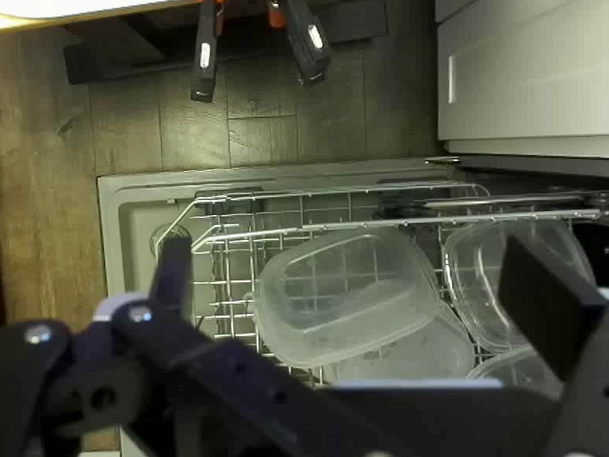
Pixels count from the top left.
What does the lunch box measure across in cm?
The span of the lunch box from edge to edge is 15.0 centimeters.
Length of the lunch box in cm?
Based on the photo, the length of the lunch box is estimated at 21.8 centimeters.
Need depth of the dish rack from the camera. (in cm)
From the lens, the dish rack is about 64.8 centimeters away.
